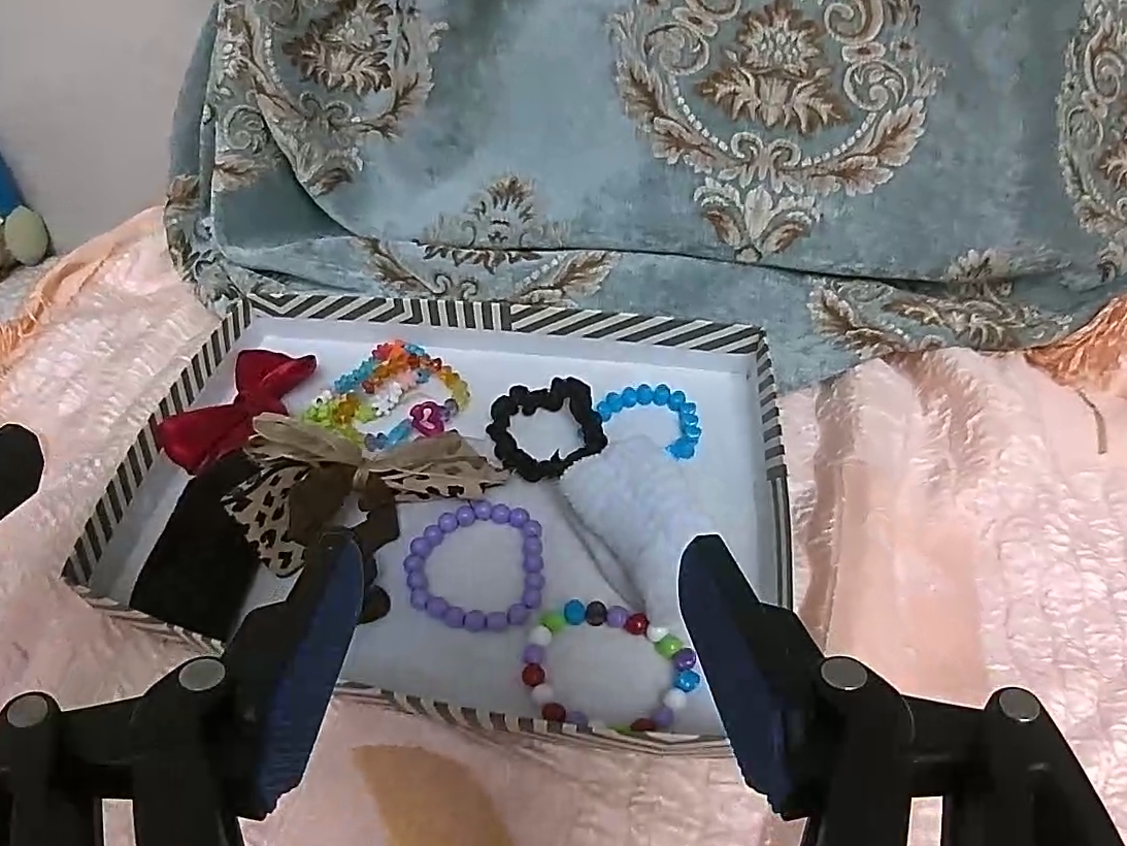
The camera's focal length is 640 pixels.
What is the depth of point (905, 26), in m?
0.295
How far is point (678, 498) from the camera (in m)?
0.254
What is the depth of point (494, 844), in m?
0.193
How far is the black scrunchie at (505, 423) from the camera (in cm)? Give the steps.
Physical size ≈ 5.6 cm
Edge pixels: (493, 448), (596, 409)
Size in the image = sqrt((596 - 493)^2 + (448 - 409)^2) = 110 px
Distance = focal length * physical size / size in the image = 640 * 5.6 / 110 = 32.6 cm
